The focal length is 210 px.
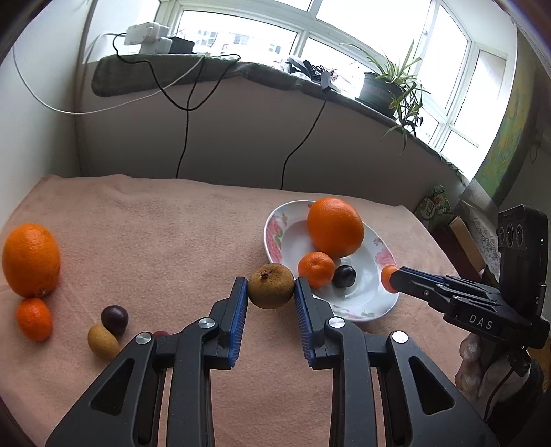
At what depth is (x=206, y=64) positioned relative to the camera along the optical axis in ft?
0.94

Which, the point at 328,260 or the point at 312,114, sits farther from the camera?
the point at 312,114

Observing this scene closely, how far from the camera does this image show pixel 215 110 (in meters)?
0.35

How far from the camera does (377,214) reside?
405 millimetres

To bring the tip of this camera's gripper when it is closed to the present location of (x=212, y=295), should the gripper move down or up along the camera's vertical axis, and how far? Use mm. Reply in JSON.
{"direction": "down", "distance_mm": 26}

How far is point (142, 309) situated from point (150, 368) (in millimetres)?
121

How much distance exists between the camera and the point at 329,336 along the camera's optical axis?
74 mm

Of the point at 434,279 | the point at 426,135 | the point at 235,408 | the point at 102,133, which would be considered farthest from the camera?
the point at 426,135

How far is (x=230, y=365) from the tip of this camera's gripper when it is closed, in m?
0.07

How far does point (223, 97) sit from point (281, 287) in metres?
0.37

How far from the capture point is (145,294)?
0.521 ft

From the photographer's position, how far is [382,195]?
2.142 ft

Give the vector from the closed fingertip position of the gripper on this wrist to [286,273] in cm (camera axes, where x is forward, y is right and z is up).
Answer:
(-1.3, 0.8, 1.0)

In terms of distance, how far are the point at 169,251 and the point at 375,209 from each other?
1.317 ft

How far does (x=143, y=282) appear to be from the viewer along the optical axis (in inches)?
6.54

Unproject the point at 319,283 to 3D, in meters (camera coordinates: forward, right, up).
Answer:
(0.198, 0.047, -0.053)

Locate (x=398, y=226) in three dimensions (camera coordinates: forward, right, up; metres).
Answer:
(0.393, 0.270, 0.005)

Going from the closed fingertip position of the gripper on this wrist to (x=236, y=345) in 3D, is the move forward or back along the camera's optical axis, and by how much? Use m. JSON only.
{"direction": "back", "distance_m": 0.056}

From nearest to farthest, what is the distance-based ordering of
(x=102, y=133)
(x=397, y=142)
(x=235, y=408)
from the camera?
(x=235, y=408) → (x=102, y=133) → (x=397, y=142)

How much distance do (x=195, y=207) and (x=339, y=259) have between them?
0.20 m

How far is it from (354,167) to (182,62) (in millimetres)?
492

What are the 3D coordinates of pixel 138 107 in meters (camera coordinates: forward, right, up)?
(0.296, -0.255, 0.233)

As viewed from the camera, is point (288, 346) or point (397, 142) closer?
point (288, 346)

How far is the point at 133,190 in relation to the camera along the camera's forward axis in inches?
9.72

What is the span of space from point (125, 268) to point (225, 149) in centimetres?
32.0

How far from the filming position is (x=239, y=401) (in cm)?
11.7

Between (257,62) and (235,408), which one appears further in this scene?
(257,62)
